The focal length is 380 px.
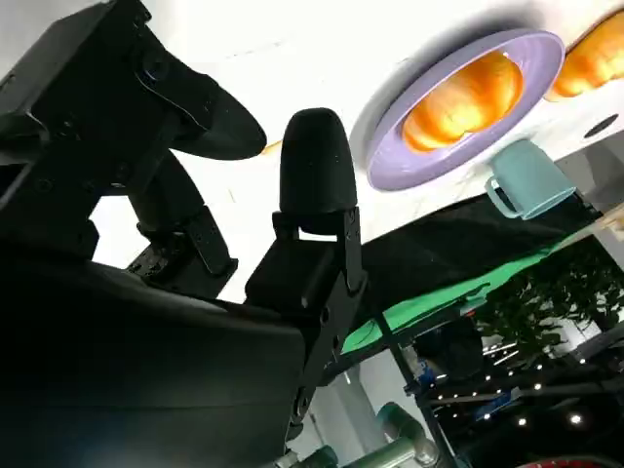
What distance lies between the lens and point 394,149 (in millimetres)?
366

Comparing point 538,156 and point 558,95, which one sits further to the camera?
point 538,156

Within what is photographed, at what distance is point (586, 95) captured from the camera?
1.612 ft

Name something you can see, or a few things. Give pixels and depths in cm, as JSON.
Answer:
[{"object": "teal mug", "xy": [526, 179], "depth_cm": 51.3}, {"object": "lavender plate", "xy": [410, 166], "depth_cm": 41.2}]

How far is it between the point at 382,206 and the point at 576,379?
5572mm

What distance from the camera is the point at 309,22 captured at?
0.210 m

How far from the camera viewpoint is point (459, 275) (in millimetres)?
998

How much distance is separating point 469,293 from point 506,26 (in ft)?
3.526

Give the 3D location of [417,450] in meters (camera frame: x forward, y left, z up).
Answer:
(1.342, -0.373, -0.757)

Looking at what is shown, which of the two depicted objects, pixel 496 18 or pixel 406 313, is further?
pixel 406 313

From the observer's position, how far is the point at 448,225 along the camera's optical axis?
1.037 m

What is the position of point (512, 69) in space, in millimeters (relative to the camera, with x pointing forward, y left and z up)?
(285, -151, 127)

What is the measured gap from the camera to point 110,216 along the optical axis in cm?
29.4

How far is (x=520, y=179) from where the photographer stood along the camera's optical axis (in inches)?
20.43

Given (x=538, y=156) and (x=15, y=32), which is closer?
(x=15, y=32)

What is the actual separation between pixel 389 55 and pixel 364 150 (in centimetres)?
10.9

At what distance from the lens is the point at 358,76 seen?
0.267 metres

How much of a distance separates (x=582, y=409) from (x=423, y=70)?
19.405 ft
